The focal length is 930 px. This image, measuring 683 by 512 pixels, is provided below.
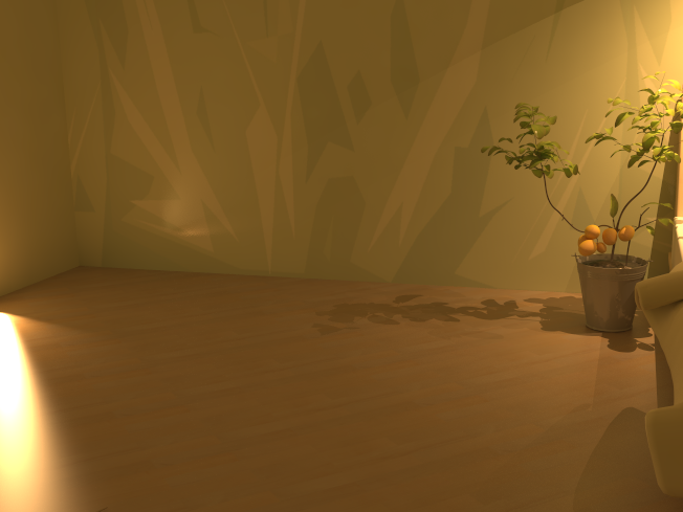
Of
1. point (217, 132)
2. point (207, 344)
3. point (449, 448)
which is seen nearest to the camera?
point (449, 448)

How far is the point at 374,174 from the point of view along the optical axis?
4.13m

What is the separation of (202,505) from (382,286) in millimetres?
2093

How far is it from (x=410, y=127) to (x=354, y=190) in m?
0.38

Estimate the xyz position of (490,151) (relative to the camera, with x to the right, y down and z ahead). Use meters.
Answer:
(0.56, -0.39, 3.45)

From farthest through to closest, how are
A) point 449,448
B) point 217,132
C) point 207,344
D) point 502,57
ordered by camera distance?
point 217,132
point 502,57
point 207,344
point 449,448

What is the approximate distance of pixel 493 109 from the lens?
3915 millimetres

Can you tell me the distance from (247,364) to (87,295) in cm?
126

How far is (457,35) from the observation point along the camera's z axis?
12.8 feet

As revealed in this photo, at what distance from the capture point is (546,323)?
3.55 meters

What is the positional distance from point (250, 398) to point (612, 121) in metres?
1.94

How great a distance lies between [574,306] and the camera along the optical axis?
3770 mm

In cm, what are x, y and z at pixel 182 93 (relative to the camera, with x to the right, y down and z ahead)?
(-73, -75, 433)

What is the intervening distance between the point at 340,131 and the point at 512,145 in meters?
0.76

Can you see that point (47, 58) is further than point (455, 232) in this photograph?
Yes

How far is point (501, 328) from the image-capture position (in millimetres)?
3496

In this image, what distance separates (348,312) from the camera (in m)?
3.76

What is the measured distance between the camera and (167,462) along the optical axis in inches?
95.2

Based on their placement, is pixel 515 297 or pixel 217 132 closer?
pixel 515 297

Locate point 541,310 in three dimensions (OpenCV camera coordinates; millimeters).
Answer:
(806, 220, 3719)

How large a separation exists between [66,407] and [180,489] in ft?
2.32

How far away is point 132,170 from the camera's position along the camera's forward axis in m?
4.50

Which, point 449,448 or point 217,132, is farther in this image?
point 217,132
